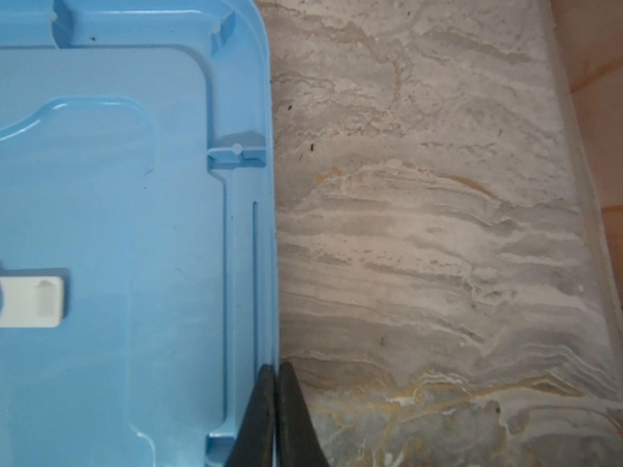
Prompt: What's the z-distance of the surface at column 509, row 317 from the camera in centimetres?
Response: The estimated depth of the surface at column 509, row 317 from the camera is 12.0 cm.

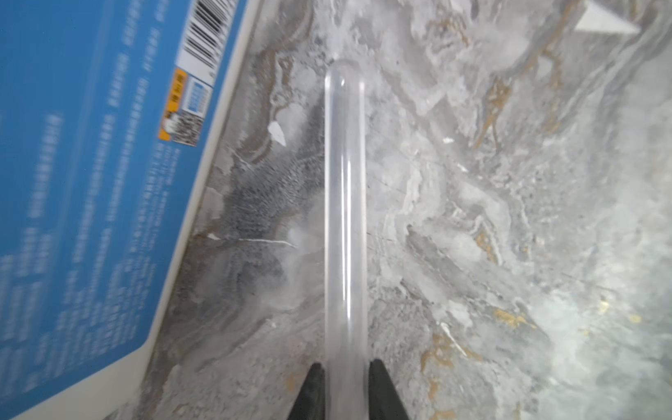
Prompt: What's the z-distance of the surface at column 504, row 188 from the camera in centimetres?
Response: The estimated depth of the surface at column 504, row 188 from the camera is 10.4 cm.

